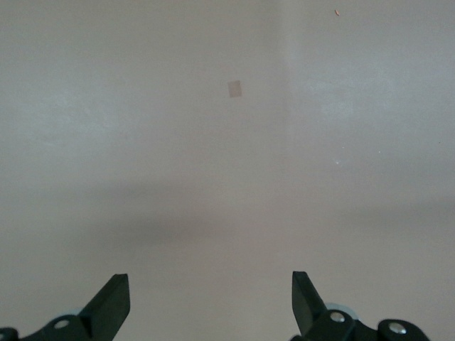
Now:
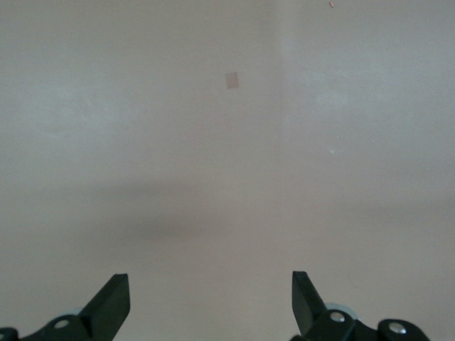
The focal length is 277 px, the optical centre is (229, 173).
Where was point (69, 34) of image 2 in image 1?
[68, 41]
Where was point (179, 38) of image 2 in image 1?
[181, 46]
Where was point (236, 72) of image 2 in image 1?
[239, 80]
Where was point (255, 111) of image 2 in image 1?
[258, 120]
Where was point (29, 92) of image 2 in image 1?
[26, 100]
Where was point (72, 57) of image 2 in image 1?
[71, 64]
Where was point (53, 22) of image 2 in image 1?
[52, 29]
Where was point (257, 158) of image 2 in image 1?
[260, 169]
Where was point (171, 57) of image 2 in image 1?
[173, 65]
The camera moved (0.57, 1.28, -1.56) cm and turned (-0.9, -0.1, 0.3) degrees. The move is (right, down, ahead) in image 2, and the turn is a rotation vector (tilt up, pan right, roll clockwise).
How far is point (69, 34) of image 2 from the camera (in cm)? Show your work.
Match in image 1: (68, 41)
Lens distortion: small
With the camera's turn undone = (68, 41) rotated by (0.9, 0.1, -0.3) degrees = (67, 37)
Shift in y = 37 - 34 = 3 px, too small to triangulate
Depth ≈ 53.9 cm
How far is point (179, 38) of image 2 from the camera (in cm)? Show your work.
Match in image 1: (181, 46)
Lens distortion: small
With the camera's turn undone = (181, 46) rotated by (0.9, 0.1, -0.3) degrees = (180, 41)
Shift in y = 41 - 38 = 3 px, too small to triangulate
Depth ≈ 53.2 cm
